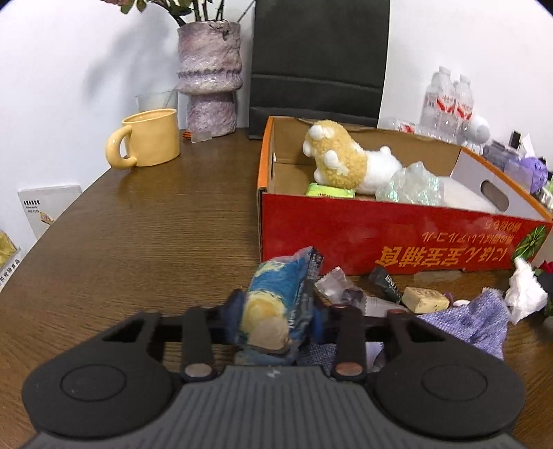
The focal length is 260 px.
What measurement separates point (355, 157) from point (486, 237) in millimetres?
161

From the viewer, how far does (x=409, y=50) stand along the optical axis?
444 millimetres

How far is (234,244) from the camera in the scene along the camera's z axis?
22.4 cm

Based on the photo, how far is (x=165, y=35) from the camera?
1.412 feet

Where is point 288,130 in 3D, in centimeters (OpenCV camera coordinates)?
(1.8, -14.1, 33.8)

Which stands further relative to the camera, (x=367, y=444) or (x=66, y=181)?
(x=66, y=181)

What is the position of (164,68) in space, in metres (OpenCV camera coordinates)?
(-0.261, -0.387, 0.479)

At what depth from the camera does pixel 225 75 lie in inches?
16.14

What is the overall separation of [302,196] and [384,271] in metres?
0.083

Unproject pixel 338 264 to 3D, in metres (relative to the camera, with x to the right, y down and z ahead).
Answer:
(0.046, 0.023, 0.185)

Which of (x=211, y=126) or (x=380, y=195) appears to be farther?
(x=211, y=126)

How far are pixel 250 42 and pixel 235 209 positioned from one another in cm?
41.8

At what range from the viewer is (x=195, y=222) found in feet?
0.815

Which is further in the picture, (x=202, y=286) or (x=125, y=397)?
(x=202, y=286)

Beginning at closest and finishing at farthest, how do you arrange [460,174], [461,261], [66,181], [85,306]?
[85,306] < [461,261] < [460,174] < [66,181]

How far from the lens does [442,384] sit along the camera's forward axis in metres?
0.046

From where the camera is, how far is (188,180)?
324mm

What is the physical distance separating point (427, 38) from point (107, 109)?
2.734 ft

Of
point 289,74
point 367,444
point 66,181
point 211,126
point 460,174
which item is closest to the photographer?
point 367,444

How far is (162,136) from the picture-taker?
0.351 meters

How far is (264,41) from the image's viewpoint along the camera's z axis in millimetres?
368

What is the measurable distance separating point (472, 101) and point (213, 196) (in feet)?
2.184

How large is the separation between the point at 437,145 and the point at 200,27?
0.452 metres
